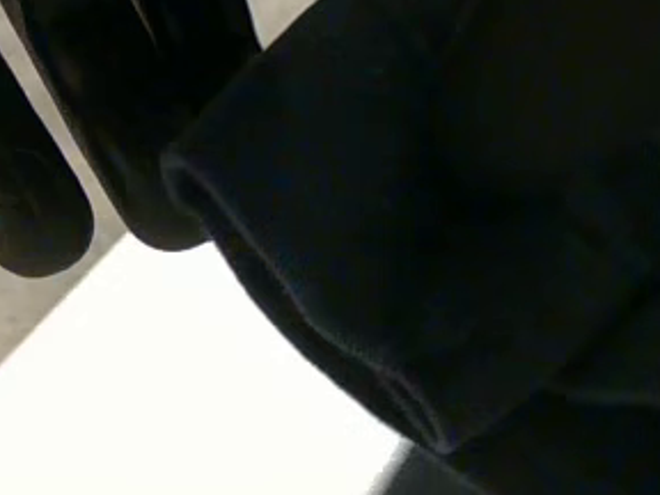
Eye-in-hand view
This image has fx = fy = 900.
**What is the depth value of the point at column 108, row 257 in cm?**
64.4

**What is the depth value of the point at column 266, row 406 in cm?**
36.6

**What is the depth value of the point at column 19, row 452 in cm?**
48.5

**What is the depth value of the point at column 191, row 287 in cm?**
50.4

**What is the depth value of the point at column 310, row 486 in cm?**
31.1

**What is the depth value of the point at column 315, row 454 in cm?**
32.3

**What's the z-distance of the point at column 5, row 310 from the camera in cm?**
62.3

